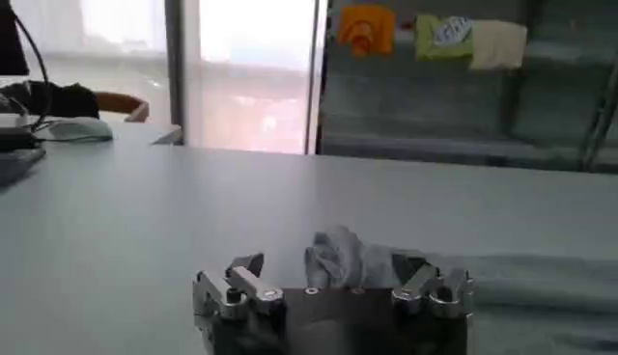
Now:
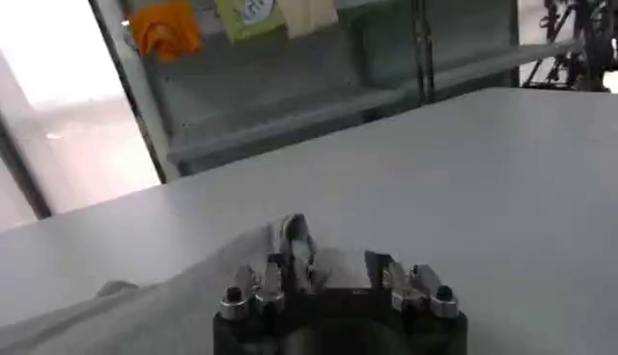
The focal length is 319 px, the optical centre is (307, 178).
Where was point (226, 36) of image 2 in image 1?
[414, 50]
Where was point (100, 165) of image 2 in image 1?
[235, 123]
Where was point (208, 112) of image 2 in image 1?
[349, 109]
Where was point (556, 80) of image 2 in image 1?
out of view
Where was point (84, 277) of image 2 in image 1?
[369, 211]
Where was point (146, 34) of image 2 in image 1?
[351, 27]
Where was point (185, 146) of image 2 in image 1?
[336, 133]
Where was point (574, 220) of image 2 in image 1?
out of view
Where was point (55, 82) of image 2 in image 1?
[232, 43]
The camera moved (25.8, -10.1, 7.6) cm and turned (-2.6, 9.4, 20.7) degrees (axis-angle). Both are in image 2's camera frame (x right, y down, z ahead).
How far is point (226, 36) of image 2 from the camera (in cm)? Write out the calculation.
Match in image 1: (414, 50)
Lens distortion: small
Without the rotation = (414, 50) rotated by (2.6, -9.4, -20.7) degrees = (308, 17)
Parallax in x = 308 - 226 = 82 px
Pixels from centre = 308 - 307 = 1 px
Depth = (focal length * move right - pixels from centre * move ahead) / parallax = (319 * 25.8 - 1 * 7.6) / 82 = (8230.2 - 7.6) / 82 = 8222.6 / 82 = 100.3 cm
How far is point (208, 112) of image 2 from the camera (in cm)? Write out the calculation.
Match in image 1: (349, 109)
Lens distortion: small
Without the rotation = (349, 109) rotated by (2.6, -9.4, -20.7) degrees = (268, 93)
Parallax in x = 268 - 208 = 60 px
Pixels from centre = 268 - 307 = -39 px
Depth = (focal length * move right - pixels from centre * move ahead) / parallax = (319 * 25.8 - (-39) * 7.6) / 60 = (8230.2 - (-296.4)) / 60 = 8526.6 / 60 = 142.1 cm
